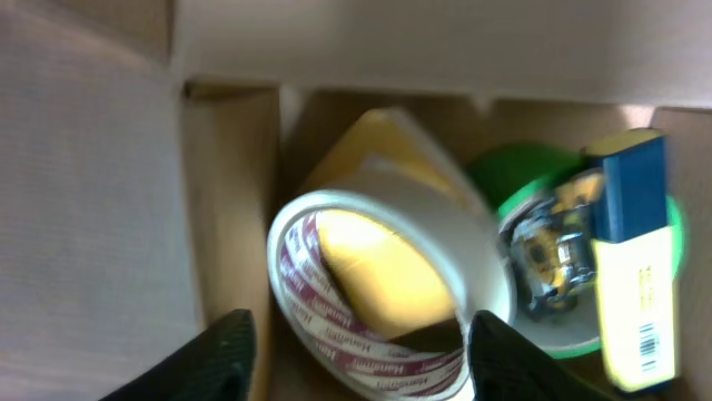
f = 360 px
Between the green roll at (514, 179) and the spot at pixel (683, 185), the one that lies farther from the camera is the spot at pixel (683, 185).
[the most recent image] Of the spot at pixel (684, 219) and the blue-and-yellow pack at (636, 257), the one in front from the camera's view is the blue-and-yellow pack at (636, 257).
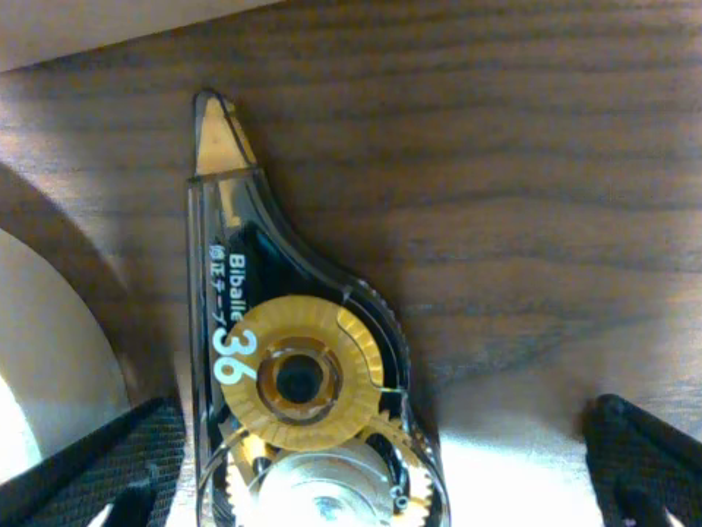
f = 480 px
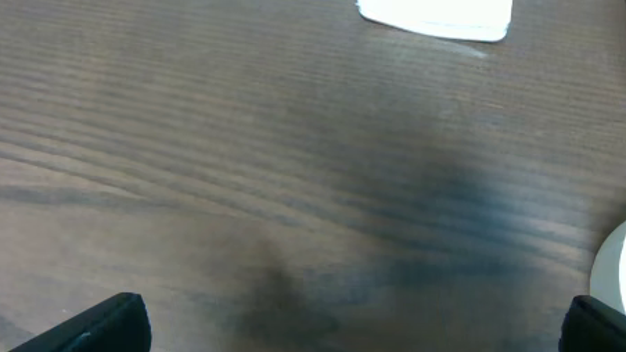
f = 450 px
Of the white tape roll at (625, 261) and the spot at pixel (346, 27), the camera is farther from the spot at pixel (346, 27).
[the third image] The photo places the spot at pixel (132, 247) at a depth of 19.6 cm.
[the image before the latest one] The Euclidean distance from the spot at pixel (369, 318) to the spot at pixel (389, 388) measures 1.3 cm.
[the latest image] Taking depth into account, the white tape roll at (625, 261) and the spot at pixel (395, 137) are 10.4 cm apart.
